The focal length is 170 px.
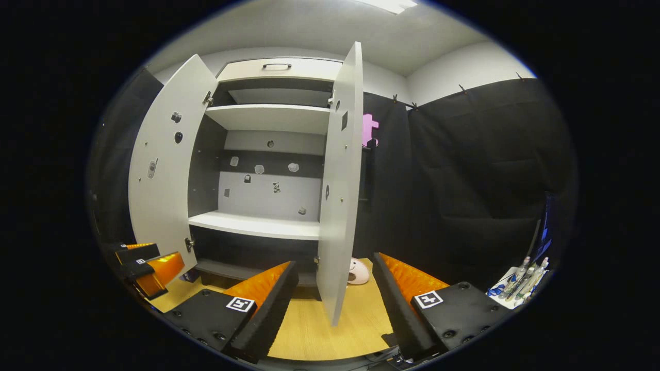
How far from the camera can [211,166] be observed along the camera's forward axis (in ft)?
1.888

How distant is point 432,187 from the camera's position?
3.289 ft

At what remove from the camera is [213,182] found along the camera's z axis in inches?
24.13

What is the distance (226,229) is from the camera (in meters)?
0.421

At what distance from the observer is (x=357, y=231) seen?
3.442ft

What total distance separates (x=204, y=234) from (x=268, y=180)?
420 millimetres

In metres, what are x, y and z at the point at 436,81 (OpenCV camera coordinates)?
(1.308, -1.507, 1.272)

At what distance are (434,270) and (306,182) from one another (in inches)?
42.63

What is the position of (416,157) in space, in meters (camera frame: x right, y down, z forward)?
(0.664, -0.283, 1.133)

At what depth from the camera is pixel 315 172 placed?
80.3 cm

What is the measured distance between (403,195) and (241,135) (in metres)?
1.128

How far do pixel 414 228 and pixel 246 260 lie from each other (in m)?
1.114

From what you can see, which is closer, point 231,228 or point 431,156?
point 231,228

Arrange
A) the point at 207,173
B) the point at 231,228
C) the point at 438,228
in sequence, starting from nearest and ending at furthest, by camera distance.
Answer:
the point at 231,228 < the point at 207,173 < the point at 438,228

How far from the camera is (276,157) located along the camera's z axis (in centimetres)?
75.9

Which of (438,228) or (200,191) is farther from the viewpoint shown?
(438,228)

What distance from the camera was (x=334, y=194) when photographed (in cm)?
34.3

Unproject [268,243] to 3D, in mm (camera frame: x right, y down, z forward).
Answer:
(-316, 316, 760)

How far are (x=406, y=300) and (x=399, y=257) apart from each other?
1.269m

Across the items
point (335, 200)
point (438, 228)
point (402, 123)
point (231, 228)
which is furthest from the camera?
point (402, 123)

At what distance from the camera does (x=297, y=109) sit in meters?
0.508

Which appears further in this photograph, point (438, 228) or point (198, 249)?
point (438, 228)

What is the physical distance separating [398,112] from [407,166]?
534mm
